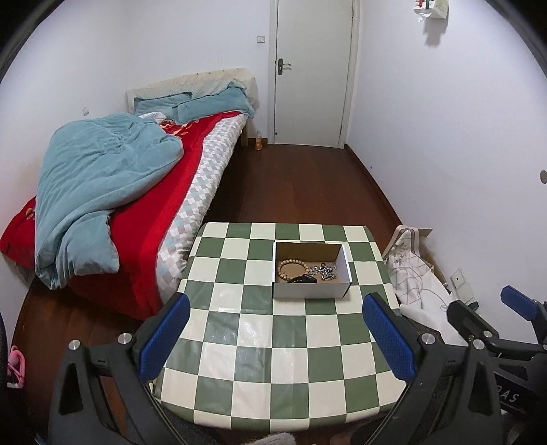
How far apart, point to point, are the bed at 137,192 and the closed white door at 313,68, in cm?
About 211.7 cm

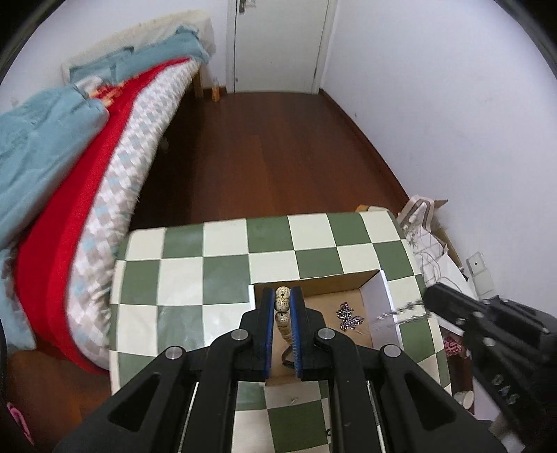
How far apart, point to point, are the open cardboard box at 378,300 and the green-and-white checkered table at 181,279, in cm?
About 29.8 cm

